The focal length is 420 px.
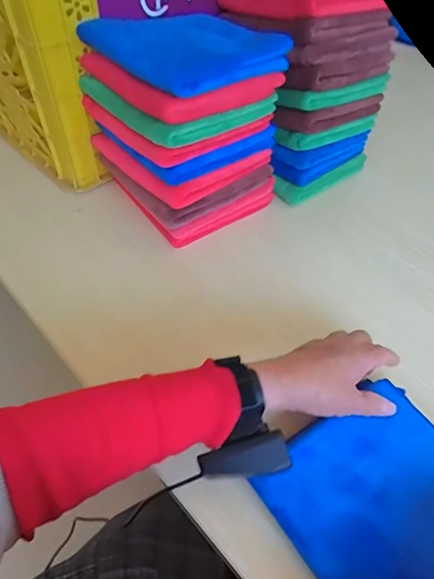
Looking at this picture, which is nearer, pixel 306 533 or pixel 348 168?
pixel 306 533

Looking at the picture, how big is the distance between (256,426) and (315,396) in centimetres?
5.4

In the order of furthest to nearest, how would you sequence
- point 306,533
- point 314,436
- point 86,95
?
point 86,95 → point 314,436 → point 306,533

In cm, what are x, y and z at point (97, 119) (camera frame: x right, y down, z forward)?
(-15.1, -21.6, 53.4)

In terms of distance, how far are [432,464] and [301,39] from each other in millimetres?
482

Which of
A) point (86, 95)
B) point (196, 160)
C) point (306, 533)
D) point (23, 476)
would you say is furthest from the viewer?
point (86, 95)

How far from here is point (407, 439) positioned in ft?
1.244

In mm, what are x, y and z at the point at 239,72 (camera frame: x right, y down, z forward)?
(23, -227, 443)

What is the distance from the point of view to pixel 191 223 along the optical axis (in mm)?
533

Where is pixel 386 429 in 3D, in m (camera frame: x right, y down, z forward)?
(0.154, 0.127, 0.383)

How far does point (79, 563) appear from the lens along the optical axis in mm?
441

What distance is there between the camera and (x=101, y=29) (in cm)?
47.6

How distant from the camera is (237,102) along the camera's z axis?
46.7 cm

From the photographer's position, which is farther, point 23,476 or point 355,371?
point 355,371

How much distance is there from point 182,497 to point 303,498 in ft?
0.345

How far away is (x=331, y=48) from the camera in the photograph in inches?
20.76

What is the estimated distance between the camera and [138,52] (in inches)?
17.01

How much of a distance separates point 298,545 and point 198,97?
1.362 ft

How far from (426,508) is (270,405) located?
0.514ft

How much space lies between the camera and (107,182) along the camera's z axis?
0.650 meters

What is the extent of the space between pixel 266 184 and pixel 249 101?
0.422 feet

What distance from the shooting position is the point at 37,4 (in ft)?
1.494

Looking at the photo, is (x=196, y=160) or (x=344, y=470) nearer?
(x=344, y=470)
